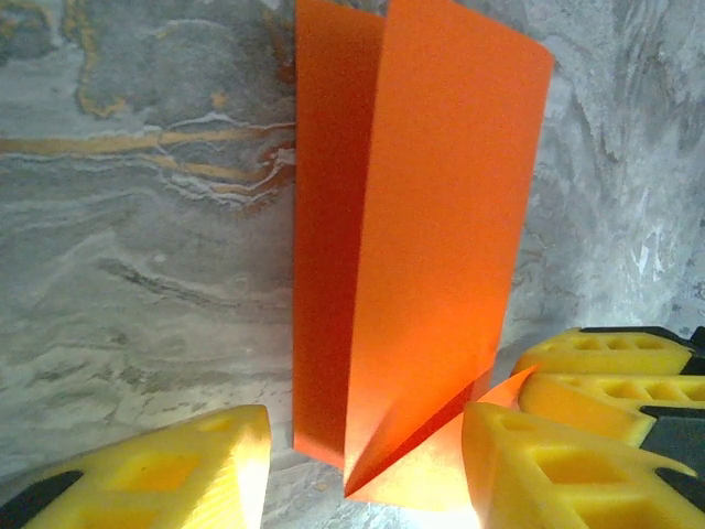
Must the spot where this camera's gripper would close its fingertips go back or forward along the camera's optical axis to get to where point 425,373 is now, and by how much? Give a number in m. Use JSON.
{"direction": "forward", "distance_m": 0.028}

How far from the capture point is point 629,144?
233 mm

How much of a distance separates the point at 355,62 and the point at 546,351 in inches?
5.45

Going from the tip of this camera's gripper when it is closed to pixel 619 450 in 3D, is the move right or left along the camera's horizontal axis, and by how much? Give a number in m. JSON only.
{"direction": "right", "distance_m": 0.040}

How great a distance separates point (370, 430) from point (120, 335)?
63 mm

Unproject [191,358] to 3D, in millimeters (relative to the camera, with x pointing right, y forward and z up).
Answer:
(-32, 82, -18)

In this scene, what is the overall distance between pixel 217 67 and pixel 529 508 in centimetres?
8.2

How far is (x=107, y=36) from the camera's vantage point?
5.9 cm

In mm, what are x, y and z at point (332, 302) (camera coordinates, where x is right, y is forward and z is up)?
(-6, 95, -8)

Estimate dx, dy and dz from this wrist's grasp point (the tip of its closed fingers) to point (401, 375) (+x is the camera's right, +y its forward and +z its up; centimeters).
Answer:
(1.0, 1.9, 0.7)

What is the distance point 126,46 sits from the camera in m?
0.061

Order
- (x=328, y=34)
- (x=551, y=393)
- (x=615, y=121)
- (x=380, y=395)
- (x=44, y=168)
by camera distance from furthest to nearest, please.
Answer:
(x=615, y=121) > (x=551, y=393) > (x=380, y=395) > (x=328, y=34) > (x=44, y=168)

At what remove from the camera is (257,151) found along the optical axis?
0.263ft

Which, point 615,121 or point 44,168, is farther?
point 615,121

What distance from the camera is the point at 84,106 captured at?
0.060 metres

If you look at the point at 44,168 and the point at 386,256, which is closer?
the point at 44,168

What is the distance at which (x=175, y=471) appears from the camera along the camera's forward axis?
7.2cm

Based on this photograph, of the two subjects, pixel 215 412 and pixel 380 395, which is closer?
pixel 215 412

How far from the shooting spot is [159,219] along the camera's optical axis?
2.80 inches

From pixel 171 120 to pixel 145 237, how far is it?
19 mm

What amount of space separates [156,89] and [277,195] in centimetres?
2.8

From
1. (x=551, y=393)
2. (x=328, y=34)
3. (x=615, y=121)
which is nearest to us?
(x=328, y=34)

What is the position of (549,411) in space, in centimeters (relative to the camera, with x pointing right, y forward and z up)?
(6.6, 14.8, -5.1)

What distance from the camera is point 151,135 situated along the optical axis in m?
0.067

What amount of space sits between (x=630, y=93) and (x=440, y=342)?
179 mm

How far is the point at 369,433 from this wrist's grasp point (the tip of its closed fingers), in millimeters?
16

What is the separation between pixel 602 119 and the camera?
0.641ft
